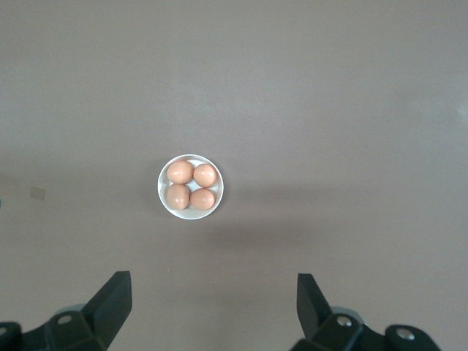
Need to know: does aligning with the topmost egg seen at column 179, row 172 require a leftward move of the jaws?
yes
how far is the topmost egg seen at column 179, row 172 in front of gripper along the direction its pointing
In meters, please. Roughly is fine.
Approximately 0.35 m.
